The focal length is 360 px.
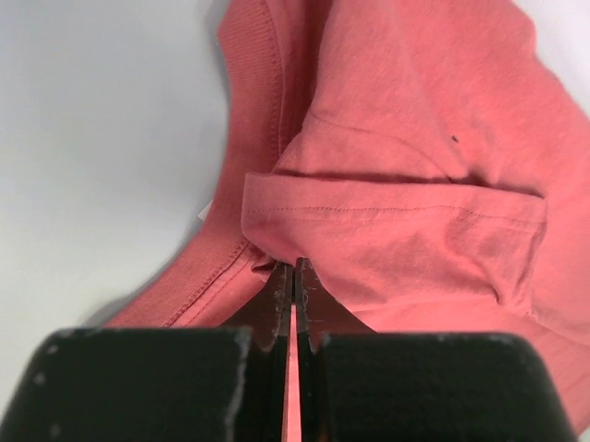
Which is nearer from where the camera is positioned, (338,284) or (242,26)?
(242,26)

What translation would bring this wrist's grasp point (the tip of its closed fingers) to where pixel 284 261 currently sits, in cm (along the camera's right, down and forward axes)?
(-0.4, -0.2, 0.4)

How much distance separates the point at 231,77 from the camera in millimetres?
129

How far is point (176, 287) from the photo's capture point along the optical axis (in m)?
0.16

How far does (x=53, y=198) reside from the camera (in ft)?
0.41

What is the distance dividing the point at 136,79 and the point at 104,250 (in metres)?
0.07

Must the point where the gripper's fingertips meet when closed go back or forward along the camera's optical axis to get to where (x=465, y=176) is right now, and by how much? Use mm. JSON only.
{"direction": "forward", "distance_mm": 29}

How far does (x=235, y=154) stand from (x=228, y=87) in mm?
25

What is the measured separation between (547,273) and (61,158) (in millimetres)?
308

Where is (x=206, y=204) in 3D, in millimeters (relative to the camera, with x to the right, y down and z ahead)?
(-38, -8, 148)

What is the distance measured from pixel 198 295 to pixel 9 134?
0.09 meters

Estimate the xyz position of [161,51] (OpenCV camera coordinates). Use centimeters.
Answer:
(-4.6, -5.8, 12.0)

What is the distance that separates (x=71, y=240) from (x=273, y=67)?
9.9 centimetres

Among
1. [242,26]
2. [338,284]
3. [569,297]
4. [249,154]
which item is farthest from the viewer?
[569,297]

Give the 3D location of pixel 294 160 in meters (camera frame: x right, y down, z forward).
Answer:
(-0.001, -0.024, 0.139)

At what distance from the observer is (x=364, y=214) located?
0.533 feet

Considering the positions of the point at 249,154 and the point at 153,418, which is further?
the point at 249,154

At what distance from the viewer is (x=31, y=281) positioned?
5.36 inches

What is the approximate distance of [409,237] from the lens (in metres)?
0.19

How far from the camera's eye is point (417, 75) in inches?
5.62

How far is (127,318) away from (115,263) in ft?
0.09

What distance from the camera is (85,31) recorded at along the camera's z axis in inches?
4.34

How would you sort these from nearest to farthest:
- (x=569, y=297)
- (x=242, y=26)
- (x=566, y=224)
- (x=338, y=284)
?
(x=242, y=26)
(x=338, y=284)
(x=566, y=224)
(x=569, y=297)

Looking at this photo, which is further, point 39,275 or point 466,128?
point 466,128

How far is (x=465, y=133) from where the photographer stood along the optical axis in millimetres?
166

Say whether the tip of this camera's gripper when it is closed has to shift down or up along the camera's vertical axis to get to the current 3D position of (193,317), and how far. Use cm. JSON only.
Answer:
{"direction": "down", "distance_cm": 2.5}

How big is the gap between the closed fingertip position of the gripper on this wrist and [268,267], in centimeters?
2.0
